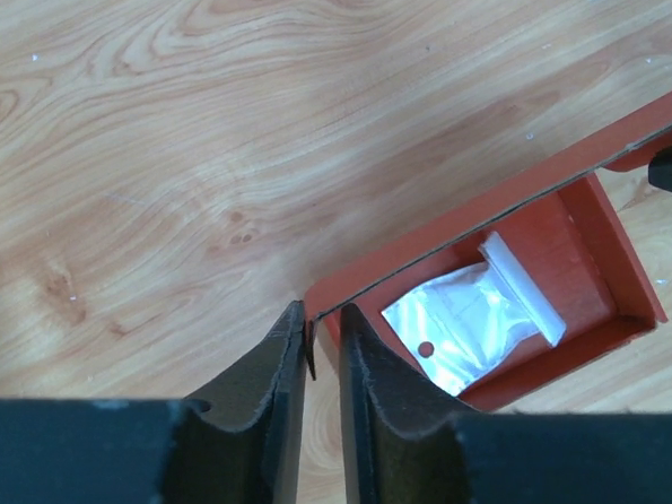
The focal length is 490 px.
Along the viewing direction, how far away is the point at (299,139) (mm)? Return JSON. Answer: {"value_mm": 234}
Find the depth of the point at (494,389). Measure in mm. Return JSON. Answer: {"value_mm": 223}
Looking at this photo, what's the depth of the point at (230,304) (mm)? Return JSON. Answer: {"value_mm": 230}
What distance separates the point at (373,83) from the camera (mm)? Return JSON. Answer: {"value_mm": 235}
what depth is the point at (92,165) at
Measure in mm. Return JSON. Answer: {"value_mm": 233}
